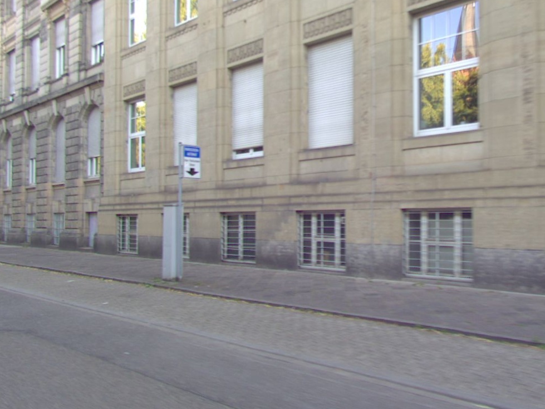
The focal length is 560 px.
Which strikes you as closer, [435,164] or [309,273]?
[435,164]

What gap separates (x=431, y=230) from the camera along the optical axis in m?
11.1

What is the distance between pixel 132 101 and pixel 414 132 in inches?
495

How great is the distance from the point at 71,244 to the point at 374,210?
54.3 feet

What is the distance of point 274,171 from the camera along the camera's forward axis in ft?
48.1

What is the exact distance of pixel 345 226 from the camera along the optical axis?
12.8m

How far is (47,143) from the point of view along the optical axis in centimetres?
2742

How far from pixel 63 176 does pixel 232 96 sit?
12028 millimetres

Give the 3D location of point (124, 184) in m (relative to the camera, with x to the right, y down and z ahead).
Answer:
(-5.35, -0.73, 21.40)

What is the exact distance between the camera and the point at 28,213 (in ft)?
95.8

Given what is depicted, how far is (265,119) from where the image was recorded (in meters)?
15.1

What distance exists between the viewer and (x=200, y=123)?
1737 centimetres

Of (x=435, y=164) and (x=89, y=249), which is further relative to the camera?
(x=89, y=249)

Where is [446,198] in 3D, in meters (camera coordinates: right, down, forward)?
(3.42, -0.12, 10.58)

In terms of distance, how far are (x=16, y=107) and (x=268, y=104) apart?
20.6 m

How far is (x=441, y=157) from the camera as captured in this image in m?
10.9

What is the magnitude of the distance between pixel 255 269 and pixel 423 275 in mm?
4840

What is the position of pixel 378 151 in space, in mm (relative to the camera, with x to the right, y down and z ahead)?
(2340, -1129, 12039)

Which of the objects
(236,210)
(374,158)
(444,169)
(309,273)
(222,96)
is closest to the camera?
(444,169)

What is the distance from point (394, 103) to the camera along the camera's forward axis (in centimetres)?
1174

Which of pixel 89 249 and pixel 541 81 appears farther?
pixel 89 249

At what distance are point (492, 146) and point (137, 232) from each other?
1338 centimetres

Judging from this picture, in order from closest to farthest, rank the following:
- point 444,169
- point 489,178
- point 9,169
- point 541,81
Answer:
1. point 541,81
2. point 489,178
3. point 444,169
4. point 9,169
